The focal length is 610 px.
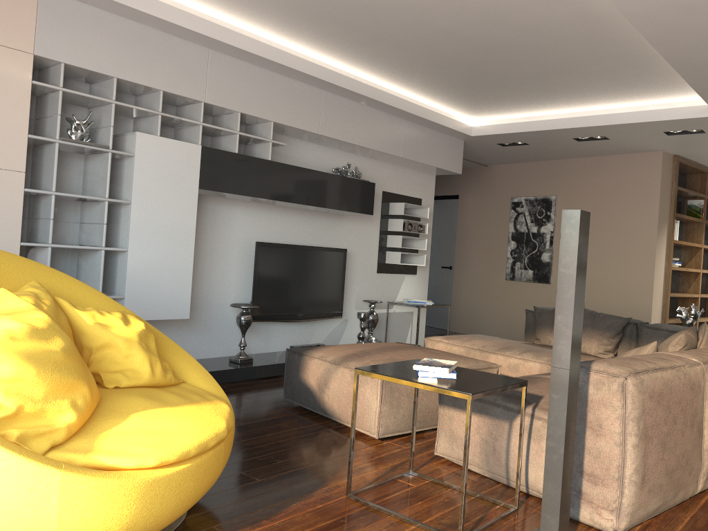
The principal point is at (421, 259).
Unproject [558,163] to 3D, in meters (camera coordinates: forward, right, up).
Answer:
(8.02, 1.81, 1.27)

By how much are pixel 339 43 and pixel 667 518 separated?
3890mm

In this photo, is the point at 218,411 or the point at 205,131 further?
the point at 205,131

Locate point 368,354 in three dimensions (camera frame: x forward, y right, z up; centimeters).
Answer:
(387, -33, -60)

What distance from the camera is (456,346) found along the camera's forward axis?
4992 millimetres

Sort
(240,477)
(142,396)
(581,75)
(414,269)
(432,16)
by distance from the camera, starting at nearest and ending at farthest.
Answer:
(142,396) → (240,477) → (432,16) → (581,75) → (414,269)

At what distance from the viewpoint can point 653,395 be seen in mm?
2512

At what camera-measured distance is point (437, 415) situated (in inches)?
146

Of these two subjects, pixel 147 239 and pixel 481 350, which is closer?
pixel 147 239

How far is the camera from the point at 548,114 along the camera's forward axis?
254 inches

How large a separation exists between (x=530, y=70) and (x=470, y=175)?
4.12 meters

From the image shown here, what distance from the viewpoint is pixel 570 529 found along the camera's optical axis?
246 centimetres

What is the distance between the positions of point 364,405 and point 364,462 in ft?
1.43

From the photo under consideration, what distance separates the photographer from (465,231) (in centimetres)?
917

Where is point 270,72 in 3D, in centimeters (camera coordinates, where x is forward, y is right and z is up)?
(494, -122, 152)

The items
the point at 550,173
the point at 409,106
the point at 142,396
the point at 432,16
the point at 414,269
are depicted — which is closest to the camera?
the point at 142,396

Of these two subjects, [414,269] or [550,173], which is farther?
[550,173]

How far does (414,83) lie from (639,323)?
2.93m

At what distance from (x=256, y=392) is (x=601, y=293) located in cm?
460

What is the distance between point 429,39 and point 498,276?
15.3 ft

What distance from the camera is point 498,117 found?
22.2ft

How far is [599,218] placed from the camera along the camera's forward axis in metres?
7.54

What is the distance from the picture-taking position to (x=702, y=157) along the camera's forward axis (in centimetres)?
724
